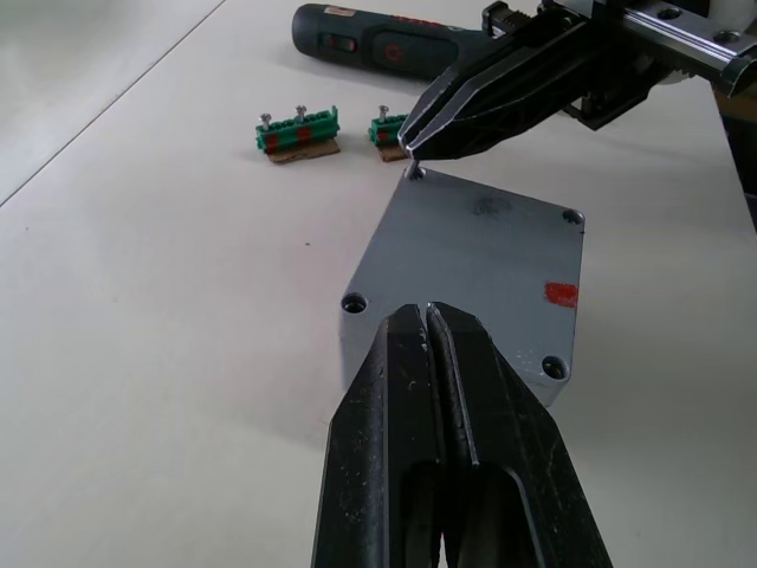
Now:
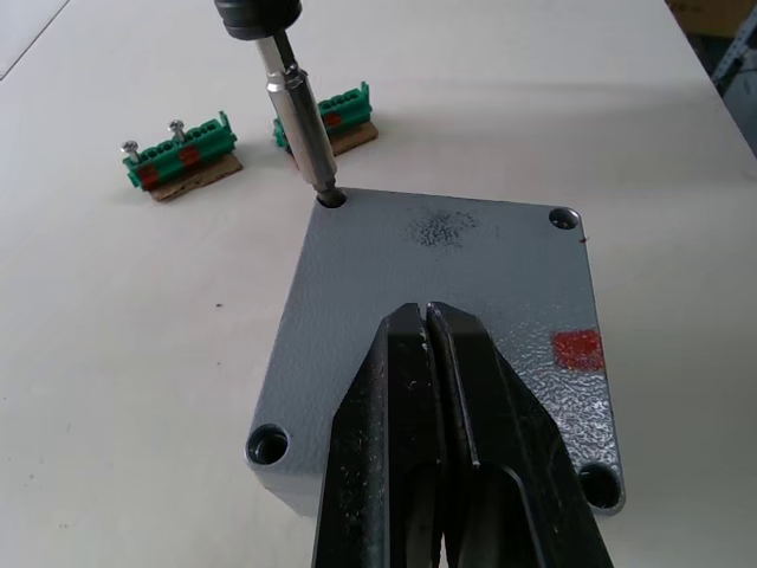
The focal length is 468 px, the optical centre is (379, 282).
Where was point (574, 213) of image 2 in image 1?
[580, 215]
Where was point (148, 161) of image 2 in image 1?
[274, 131]
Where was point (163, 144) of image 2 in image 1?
[287, 121]
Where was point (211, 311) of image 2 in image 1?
[302, 246]
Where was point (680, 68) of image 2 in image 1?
[708, 141]
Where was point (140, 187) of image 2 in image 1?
[262, 149]
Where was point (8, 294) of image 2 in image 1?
[159, 205]
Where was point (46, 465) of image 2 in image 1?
[175, 321]
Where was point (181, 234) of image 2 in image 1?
[287, 190]
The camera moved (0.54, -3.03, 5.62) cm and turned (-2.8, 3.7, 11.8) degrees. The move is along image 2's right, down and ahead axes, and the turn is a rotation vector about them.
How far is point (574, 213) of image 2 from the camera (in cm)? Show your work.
Match in image 1: (580, 215)
Lens distortion: small
With the camera's turn undone = (580, 215) rotated by (2.8, -3.7, -11.8) degrees = (527, 157)
Shift in y = 157 − 213 = -56 px
Pixels from centre = 157 − 282 = -125 px
Depth = (focal length × move down − pixels from centre × move ahead) / shift = (468 × (-3.03) − (-125) × 5.62) / (-56) = (-1418.04 − (-702.5)) / (-56) = -715.54 / (-56) = 12.8 cm
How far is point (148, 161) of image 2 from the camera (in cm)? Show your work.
Match in image 1: (274, 131)
Lens distortion: small
With the camera's turn undone = (274, 131) rotated by (2.8, -3.7, -11.8) degrees = (208, 131)
Shift in x = 208 − 148 = 60 px
Pixels from centre = 208 − 379 = -171 px
Depth = (focal length × move right − pixels from centre × move ahead) / shift = (468 × 0.54 − (-171) × 5.62) / 60 = (252.72 − (-961.02)) / 60 = 1213.74 / 60 = 20.2 cm
